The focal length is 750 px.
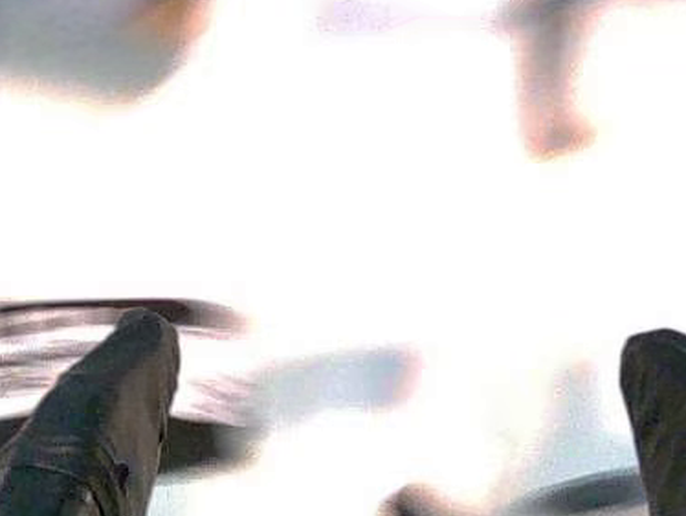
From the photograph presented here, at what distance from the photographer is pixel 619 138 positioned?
22.01 inches

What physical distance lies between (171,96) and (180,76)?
2.4 cm

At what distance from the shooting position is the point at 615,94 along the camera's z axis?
0.562 meters

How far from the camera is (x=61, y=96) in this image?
0.824m

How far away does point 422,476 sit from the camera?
62.2 cm

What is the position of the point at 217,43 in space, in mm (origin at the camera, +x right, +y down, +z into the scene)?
(-136, -232, 808)

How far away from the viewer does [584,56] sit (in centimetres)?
57.6

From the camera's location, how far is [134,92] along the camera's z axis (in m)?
0.816

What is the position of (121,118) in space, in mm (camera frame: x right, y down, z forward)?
(-242, -152, 813)

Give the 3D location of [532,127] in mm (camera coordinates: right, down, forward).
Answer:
(151, -104, 597)

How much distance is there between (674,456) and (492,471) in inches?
20.91

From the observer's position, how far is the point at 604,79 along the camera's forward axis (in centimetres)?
56.7

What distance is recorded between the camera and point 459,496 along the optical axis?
604 mm

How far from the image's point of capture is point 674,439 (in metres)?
0.092

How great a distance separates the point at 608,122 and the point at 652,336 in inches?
19.67
